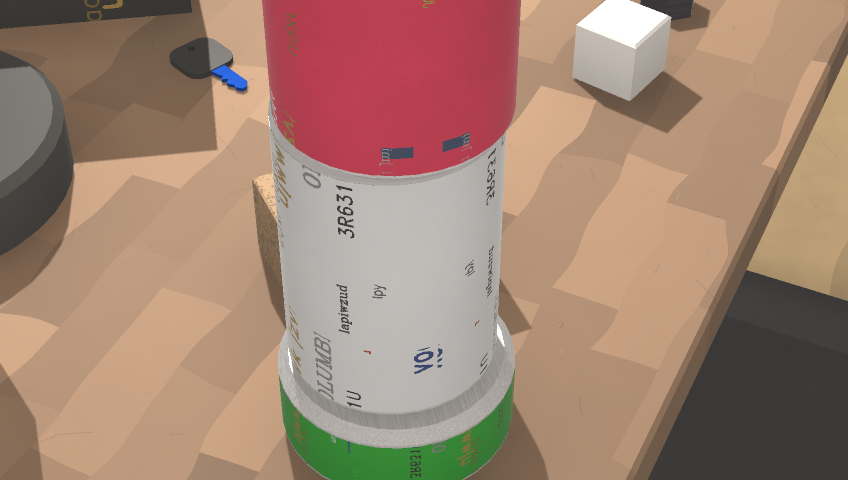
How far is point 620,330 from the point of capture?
0.595m

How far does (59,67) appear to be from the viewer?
2.382 feet

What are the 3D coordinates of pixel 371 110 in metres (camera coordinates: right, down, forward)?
(-0.014, -0.036, 0.416)

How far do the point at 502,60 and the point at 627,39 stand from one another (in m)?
0.275

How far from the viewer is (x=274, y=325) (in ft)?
1.960

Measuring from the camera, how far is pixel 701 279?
617 millimetres

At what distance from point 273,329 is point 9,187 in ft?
0.401

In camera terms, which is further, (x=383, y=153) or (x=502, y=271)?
(x=502, y=271)

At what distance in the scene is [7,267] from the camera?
62.2cm

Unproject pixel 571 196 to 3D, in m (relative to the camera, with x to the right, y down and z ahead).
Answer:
(0.064, -0.019, 0.655)

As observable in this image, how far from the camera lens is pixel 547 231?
639mm

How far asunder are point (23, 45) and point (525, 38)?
245mm

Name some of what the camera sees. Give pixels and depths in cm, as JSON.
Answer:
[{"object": "cube", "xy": [621, 47], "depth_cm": 68.9}]

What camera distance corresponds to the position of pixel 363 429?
513mm

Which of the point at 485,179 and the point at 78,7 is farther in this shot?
the point at 78,7

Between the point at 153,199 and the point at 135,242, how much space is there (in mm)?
28

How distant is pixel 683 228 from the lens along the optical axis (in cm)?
64.0
